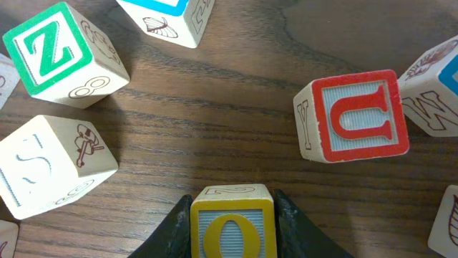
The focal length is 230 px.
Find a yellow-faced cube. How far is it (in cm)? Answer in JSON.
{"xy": [232, 216], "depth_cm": 8.1}
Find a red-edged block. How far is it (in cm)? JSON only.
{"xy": [351, 122], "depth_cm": 8.0}
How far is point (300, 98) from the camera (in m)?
0.096
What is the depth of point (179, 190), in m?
0.113
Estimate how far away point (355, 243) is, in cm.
10.5
